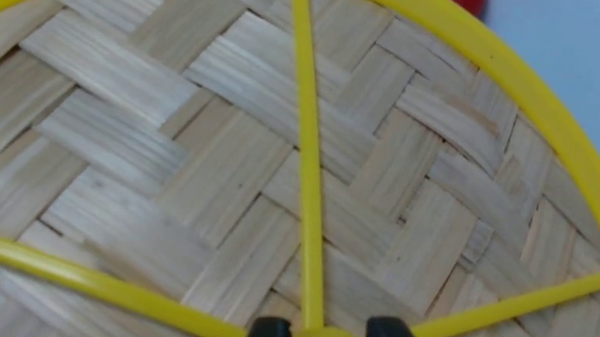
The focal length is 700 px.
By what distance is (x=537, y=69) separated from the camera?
0.32 m

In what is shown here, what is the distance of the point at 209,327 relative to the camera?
11.7 centimetres

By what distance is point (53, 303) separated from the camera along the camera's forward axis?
11.6 centimetres

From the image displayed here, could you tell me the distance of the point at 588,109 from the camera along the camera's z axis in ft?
0.99
